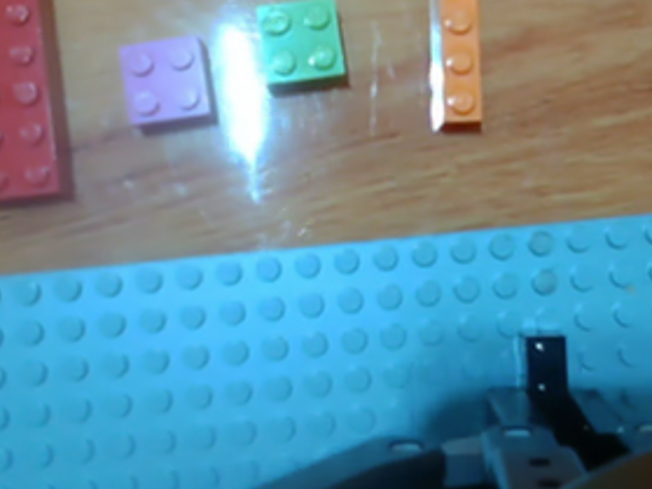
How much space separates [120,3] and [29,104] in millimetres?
29

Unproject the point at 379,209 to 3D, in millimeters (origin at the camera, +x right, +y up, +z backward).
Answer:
(11, 7, -218)

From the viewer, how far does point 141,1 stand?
0.220 meters

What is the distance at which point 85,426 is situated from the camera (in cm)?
21.7

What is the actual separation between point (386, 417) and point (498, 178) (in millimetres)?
54

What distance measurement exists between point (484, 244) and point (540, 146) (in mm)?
24

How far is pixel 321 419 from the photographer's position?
0.215m

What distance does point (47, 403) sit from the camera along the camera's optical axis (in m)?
0.218

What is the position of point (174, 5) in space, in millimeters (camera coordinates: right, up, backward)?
(-32, 50, -219)

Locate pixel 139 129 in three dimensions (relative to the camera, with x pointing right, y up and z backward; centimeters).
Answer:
(-3.9, 2.4, -21.9)

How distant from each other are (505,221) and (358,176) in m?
0.032

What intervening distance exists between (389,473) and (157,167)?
0.104 metres

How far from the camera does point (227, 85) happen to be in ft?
0.718

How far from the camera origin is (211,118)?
21.9cm

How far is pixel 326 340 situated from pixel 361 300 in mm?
11

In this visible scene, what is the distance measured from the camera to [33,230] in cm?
22.0

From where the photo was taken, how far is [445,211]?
0.218 meters

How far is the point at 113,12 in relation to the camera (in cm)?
22.0
